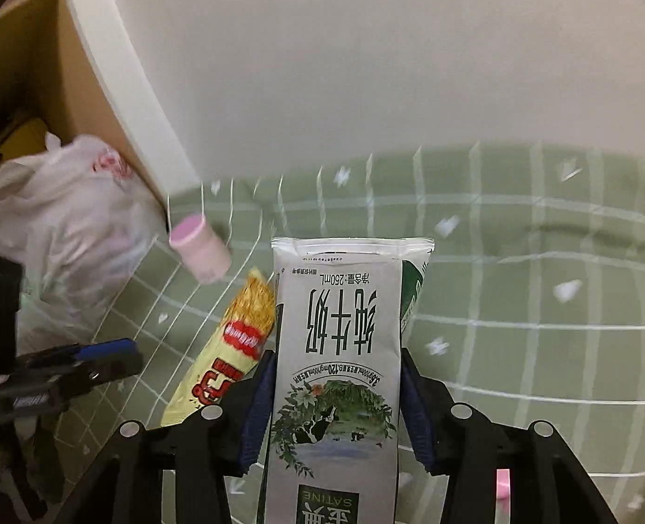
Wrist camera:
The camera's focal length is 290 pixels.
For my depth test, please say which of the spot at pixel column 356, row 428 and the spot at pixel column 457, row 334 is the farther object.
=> The spot at pixel column 457, row 334.
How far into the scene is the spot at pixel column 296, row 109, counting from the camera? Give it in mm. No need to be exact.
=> 251 mm.
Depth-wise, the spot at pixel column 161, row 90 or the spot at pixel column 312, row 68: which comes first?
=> The spot at pixel column 312, row 68.
